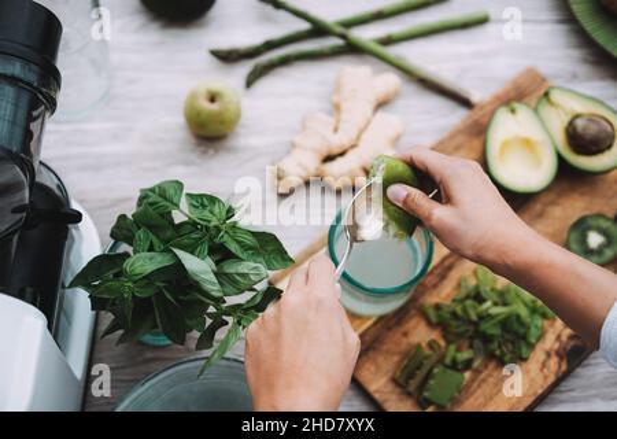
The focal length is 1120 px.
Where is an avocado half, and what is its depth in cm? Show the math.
Position in the image: (520, 150)
Opposite edges: (506, 106), (534, 192)
Size in the image = √((534 − 506)² + (192 − 106)²) = 90 px
True size ≈ 8.4 cm
Distance from the camera = focal length × true size ÷ size in the image = 1120 × 8.4 ÷ 90 = 104.5 cm
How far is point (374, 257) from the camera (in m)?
0.99
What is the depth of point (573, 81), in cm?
112.6
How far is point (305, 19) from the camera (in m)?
1.11
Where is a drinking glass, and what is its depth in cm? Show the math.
Position in the image: (380, 269)
Opposite edges: (340, 279), (432, 257)
Size in the image = √((432 − 340)² + (279 − 257)²) = 95 px
True size ≈ 8.3 cm
Distance from the camera = focal length × true size ÷ size in the image = 1120 × 8.3 ÷ 95 = 97.9 cm
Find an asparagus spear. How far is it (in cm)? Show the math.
Position in the image: (381, 40)
Opposite edges: (247, 76), (488, 15)
Size in the image = √((488 − 247)² + (76 − 15)²) = 249 px
True size ≈ 24.6 cm
Distance from the camera = focal length × true size ÷ size in the image = 1120 × 24.6 ÷ 249 = 110.7 cm
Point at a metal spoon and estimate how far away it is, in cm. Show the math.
Position in the image: (354, 227)
Opposite edges: (335, 276), (377, 179)
Size in the image = √((377 − 335)² + (276 − 179)²) = 106 px
True size ≈ 8.9 cm
Distance from the camera = focal length × true size ÷ size in the image = 1120 × 8.9 ÷ 106 = 94.0 cm
